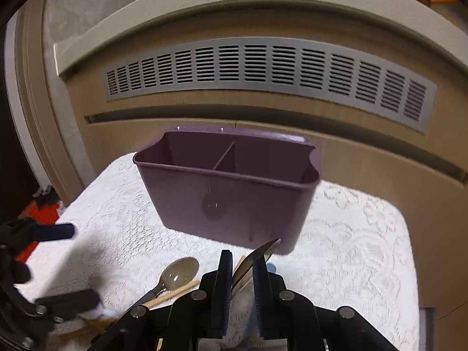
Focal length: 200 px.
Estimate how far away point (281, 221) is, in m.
0.184
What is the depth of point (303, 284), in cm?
19.2
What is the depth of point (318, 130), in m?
0.259
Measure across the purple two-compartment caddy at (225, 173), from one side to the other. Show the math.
Real size ≈ 13.5 cm
Opposite edges: (213, 240), (234, 128)
Size in the image = √((234 − 213)² + (240 − 128)²) = 114 px
